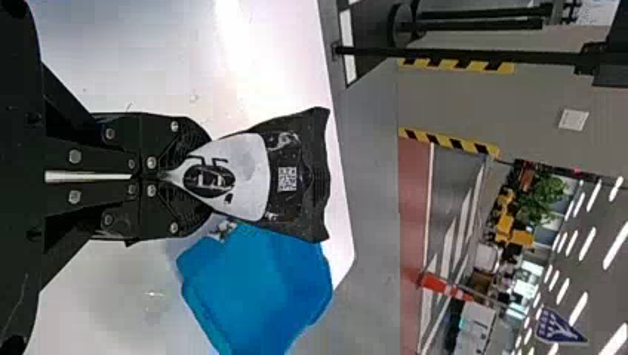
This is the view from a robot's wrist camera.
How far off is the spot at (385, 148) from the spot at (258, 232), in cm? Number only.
229.3

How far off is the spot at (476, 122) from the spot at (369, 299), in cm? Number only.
206.8

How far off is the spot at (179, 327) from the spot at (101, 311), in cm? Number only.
12.7

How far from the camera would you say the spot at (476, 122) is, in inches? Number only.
91.0

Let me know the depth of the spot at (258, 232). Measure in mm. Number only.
541

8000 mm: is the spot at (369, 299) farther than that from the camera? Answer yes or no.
no

